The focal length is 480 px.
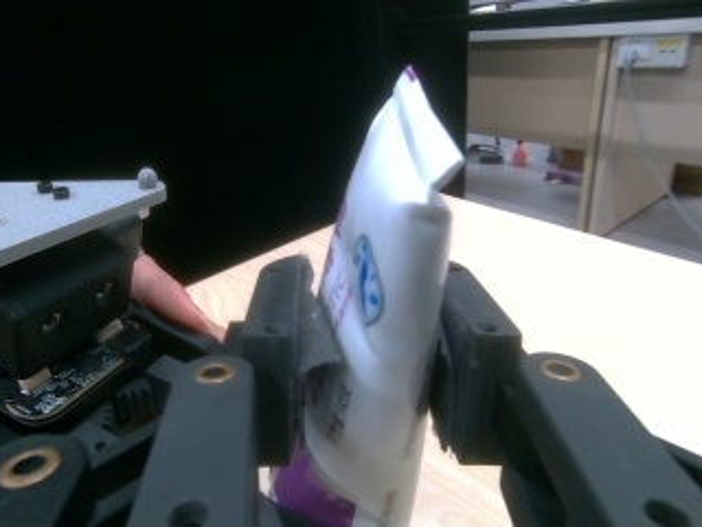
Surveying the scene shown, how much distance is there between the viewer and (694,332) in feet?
1.187

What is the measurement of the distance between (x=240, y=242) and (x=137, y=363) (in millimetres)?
1201

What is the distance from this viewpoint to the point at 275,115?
4.253 feet

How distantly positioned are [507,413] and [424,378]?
1.5 cm

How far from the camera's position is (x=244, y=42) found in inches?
46.43

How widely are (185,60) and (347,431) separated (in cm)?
117.7

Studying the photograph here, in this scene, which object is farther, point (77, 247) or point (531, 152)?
point (531, 152)

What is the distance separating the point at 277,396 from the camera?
0.255ft

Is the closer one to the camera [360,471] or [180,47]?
[360,471]

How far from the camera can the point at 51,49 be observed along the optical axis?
2.920ft

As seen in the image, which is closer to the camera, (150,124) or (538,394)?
(538,394)

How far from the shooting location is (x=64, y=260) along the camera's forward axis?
143 millimetres

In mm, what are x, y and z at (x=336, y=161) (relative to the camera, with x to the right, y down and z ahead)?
(-46, -319, 1494)

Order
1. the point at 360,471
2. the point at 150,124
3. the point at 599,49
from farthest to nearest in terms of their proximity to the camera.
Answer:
the point at 599,49 > the point at 150,124 > the point at 360,471

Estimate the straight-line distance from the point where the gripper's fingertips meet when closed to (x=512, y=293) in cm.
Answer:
34.6

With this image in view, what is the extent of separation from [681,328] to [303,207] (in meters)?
1.179

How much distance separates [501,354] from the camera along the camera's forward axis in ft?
0.253

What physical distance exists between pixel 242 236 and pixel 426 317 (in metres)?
1.297

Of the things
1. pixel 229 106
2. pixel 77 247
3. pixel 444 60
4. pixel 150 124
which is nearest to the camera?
pixel 77 247

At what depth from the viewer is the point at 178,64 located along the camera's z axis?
3.536 ft

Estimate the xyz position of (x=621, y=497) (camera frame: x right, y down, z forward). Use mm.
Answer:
(28, 24, 52)

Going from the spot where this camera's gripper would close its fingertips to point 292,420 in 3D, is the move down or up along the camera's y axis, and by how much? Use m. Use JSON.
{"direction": "down", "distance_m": 0.020}

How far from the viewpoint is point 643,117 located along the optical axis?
1.454 m

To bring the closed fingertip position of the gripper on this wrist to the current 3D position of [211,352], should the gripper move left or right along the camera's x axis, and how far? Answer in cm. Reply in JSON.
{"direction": "left", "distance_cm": 5.1}

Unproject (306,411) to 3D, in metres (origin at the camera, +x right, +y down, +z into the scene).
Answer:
(-0.009, 0.029, 0.092)

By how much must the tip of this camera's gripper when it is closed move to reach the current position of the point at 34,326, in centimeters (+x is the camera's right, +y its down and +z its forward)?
(-9.3, 1.2, 1.9)

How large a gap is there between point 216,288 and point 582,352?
33.7 cm
